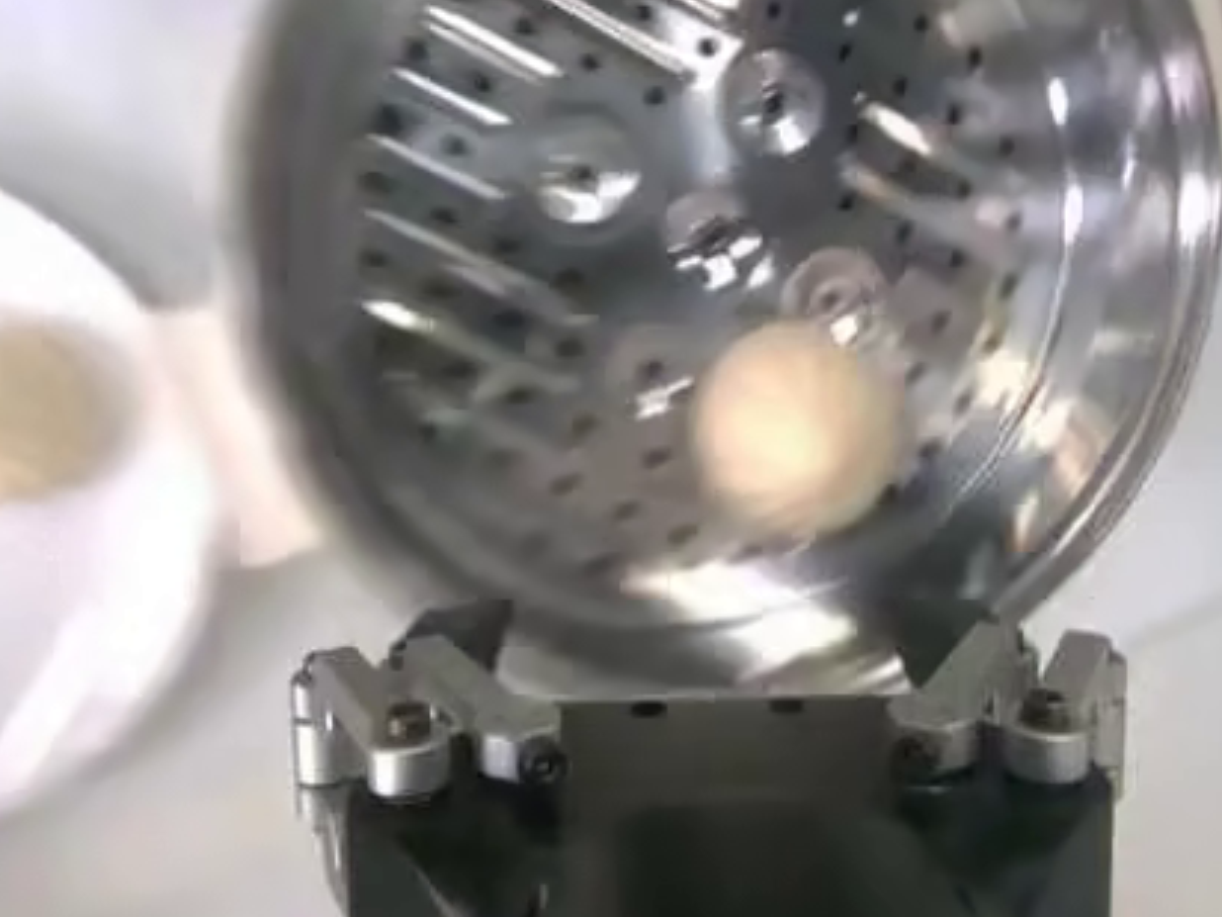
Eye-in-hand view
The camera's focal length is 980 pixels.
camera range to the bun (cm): 33.6
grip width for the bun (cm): 7.6
